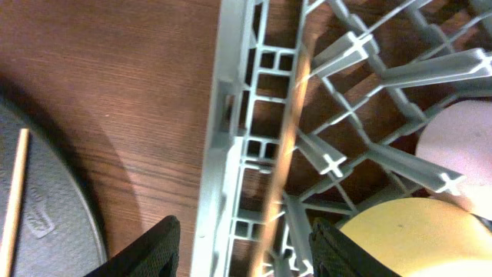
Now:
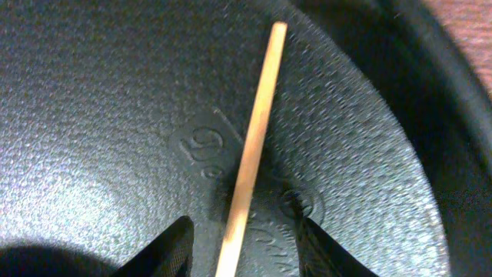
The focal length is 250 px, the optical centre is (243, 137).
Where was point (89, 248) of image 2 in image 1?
out of view
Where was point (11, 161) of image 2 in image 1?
out of view
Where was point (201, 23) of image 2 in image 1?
out of view
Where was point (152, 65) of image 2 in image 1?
out of view
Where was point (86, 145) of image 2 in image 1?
out of view
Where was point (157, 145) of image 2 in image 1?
out of view
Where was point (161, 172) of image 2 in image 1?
out of view
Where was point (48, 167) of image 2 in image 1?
out of view
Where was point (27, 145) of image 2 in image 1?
out of view
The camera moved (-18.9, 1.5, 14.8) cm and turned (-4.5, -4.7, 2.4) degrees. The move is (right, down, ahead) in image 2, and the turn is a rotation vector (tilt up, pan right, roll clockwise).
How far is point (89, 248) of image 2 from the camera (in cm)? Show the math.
In image 1: out of view, so can't triangulate
Depth ~ 12.3 cm
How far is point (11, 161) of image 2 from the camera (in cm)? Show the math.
In image 1: out of view, so can't triangulate
Depth ~ 11.7 cm
